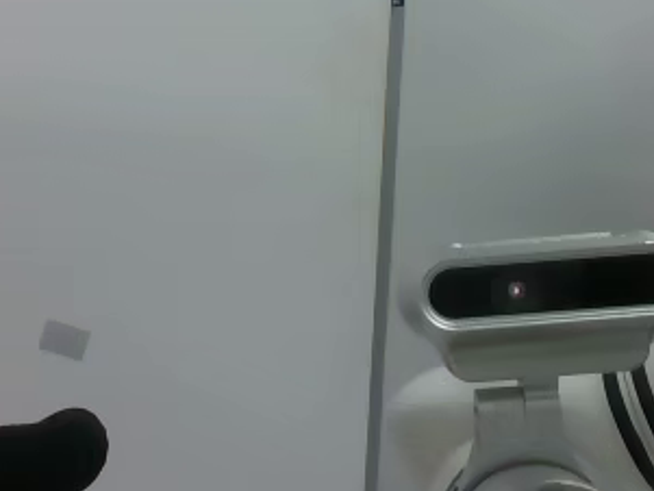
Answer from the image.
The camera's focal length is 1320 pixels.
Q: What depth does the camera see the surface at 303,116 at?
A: around 0.914 m
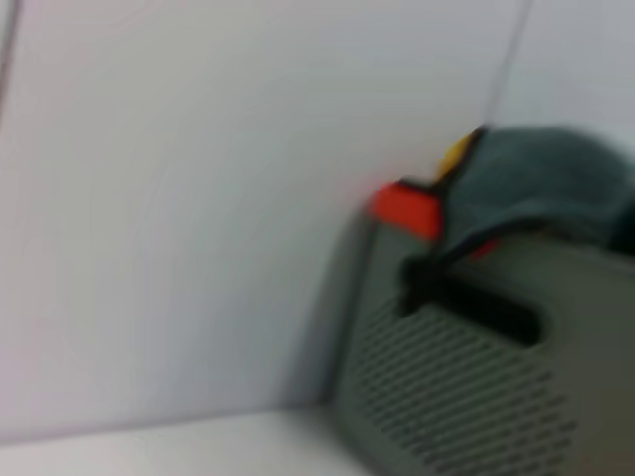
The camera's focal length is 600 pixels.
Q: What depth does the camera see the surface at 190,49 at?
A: around 0.336 m
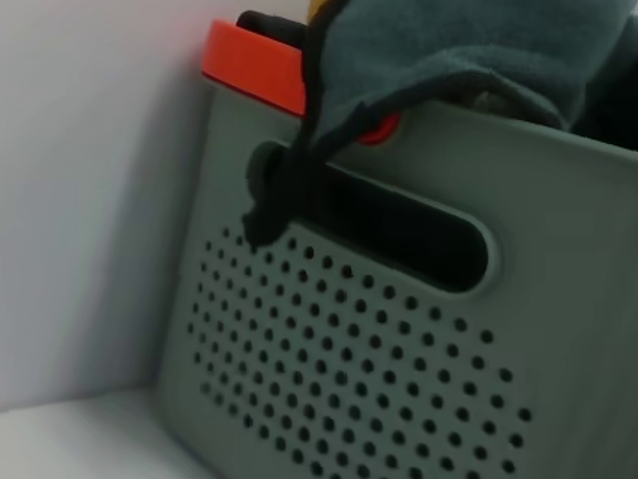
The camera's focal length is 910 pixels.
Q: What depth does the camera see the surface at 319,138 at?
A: around 0.339 m
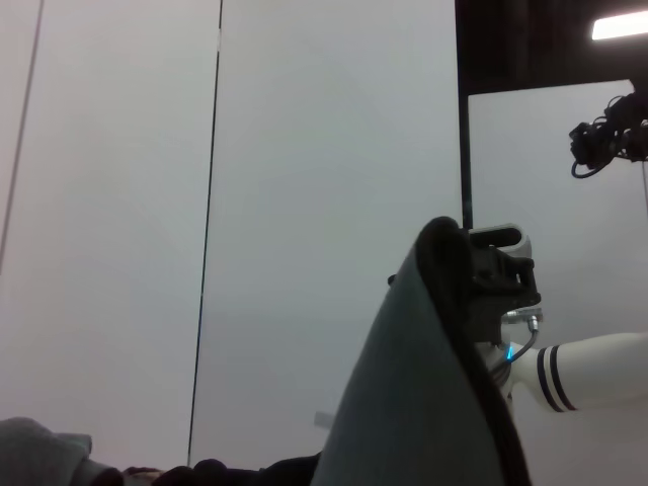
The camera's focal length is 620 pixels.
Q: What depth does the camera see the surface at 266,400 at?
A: around 0.915 m
